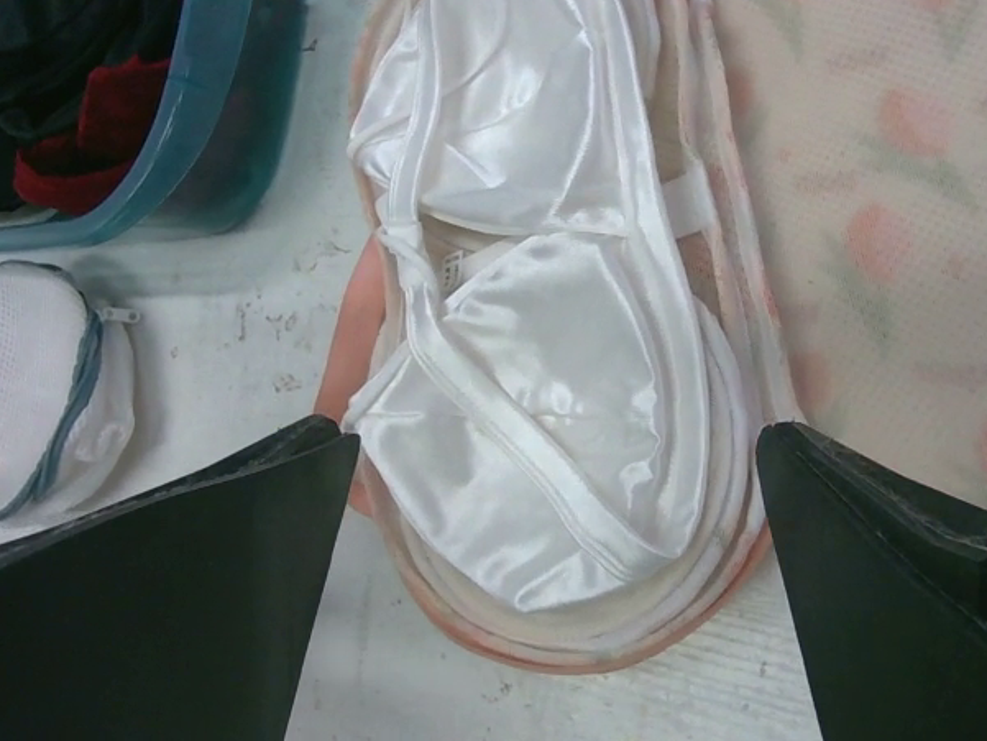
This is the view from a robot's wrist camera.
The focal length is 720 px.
[request] Lateral offset, tool tip to the white bra at (549, 419)? Use a full sentence.
[reply] Taken left-right from the claw, the white bra at (549, 419) is located 0.3 cm to the left.
[request] Distance of the white bra at (549, 419) from the lens? Use a full sentence.
[reply] The white bra at (549, 419) has a depth from the camera of 26.5 cm.
